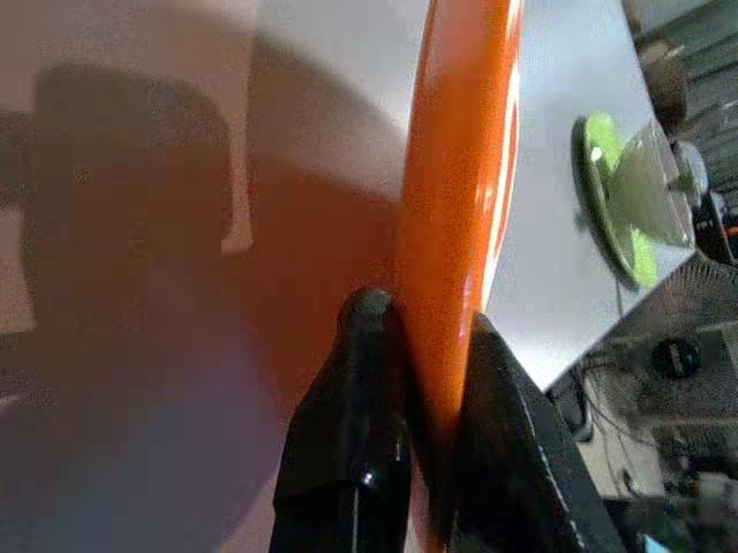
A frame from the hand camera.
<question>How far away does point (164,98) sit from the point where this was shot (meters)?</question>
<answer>around 0.146m</answer>
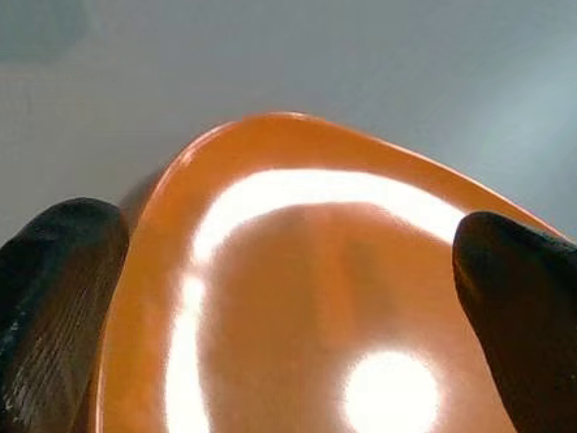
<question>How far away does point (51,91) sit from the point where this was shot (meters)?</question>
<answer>around 0.184m</answer>
